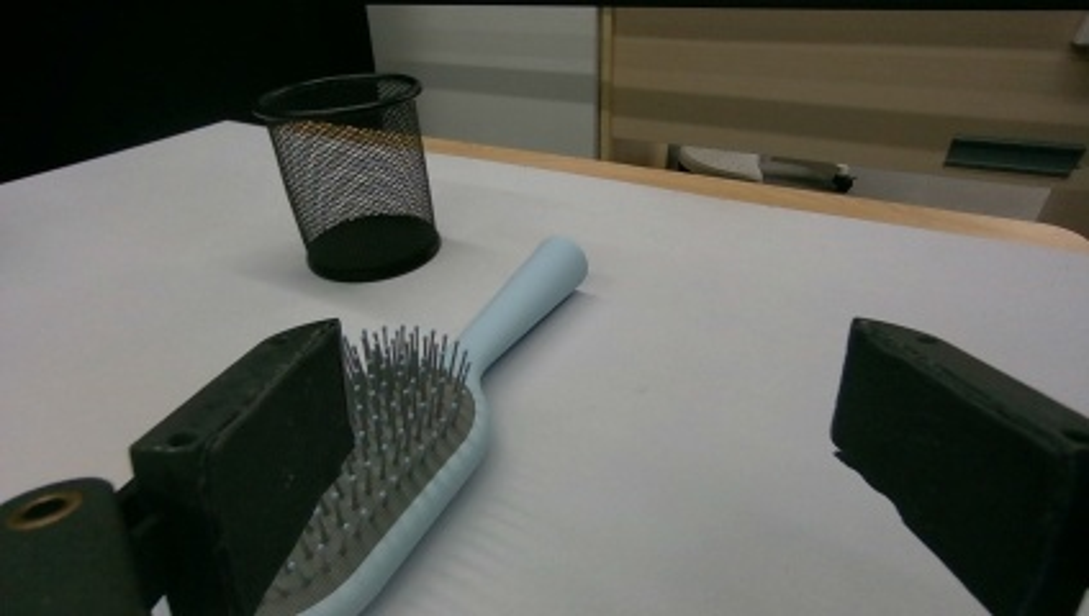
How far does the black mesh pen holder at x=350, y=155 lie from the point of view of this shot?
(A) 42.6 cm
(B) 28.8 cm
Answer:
B
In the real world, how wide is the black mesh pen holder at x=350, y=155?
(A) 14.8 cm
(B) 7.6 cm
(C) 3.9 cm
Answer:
B
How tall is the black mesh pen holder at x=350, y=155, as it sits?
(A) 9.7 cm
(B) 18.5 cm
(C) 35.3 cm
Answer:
A
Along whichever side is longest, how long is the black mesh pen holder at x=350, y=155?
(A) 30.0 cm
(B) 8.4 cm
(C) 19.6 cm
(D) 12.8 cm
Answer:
D
